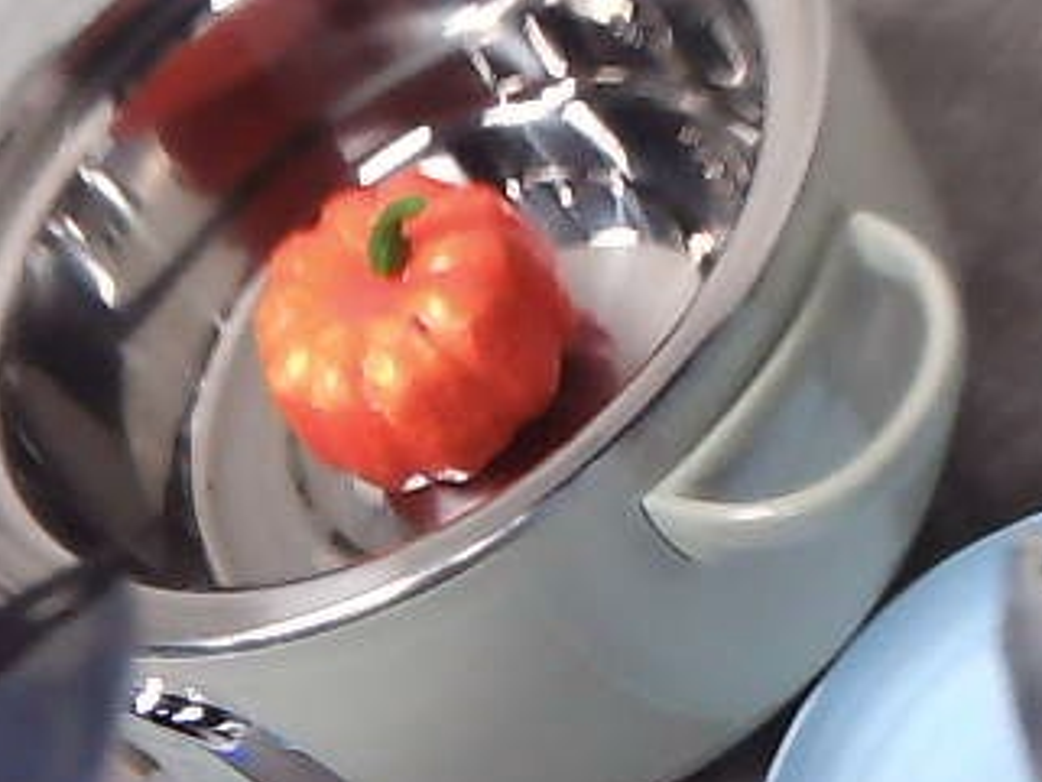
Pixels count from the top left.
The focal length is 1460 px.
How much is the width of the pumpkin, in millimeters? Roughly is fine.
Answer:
74
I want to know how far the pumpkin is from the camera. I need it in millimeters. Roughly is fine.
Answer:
339
